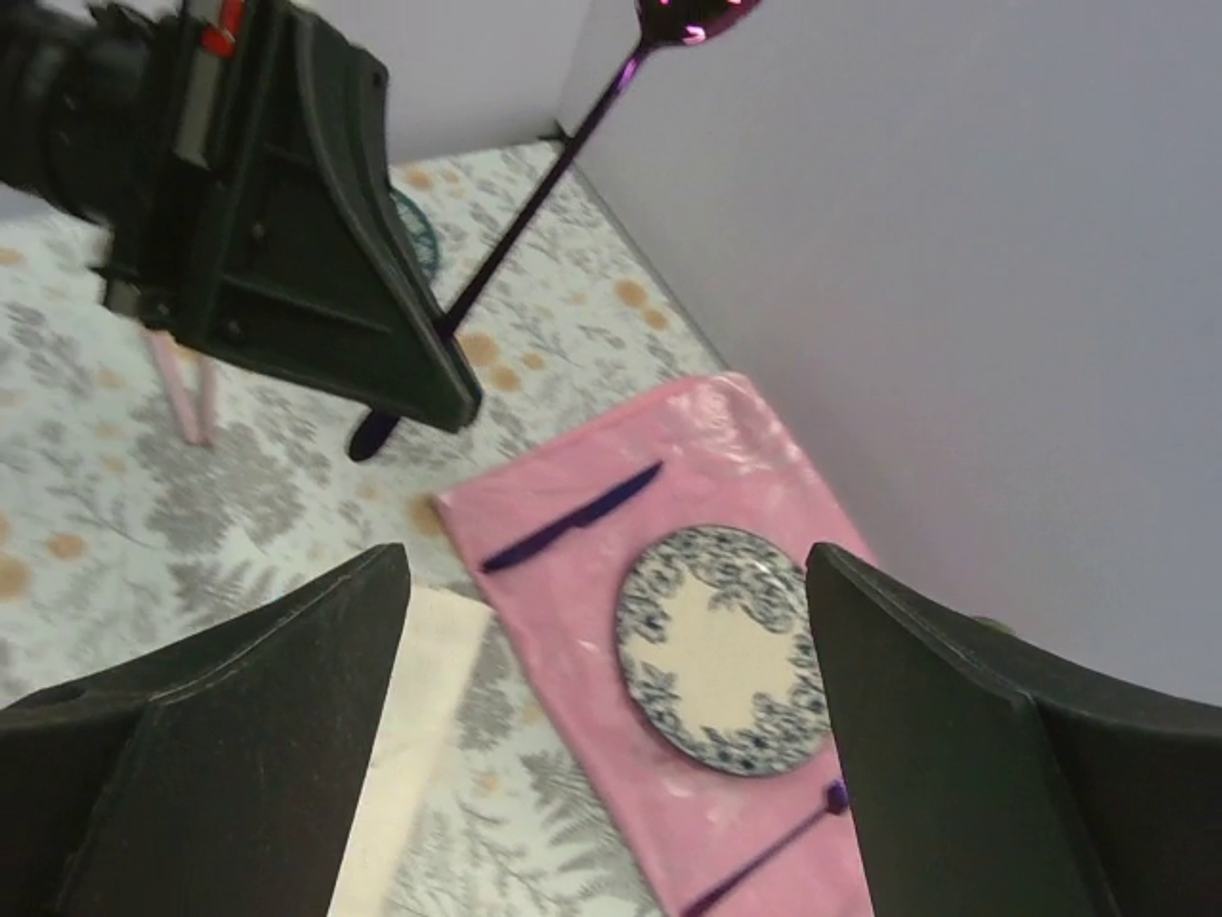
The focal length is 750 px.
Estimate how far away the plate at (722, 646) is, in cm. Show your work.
Real size ≈ 20.9 cm
Edge pixels: (694, 528), (739, 774)
Size in pixels = √((739 - 694)² + (774 - 528)²) = 250 px
Distance = focal length · real size / size in pixels = 750 · 20.9 / 250 = 62.7 cm
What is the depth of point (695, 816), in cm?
56.5
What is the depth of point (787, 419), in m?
0.807
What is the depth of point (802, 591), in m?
0.689
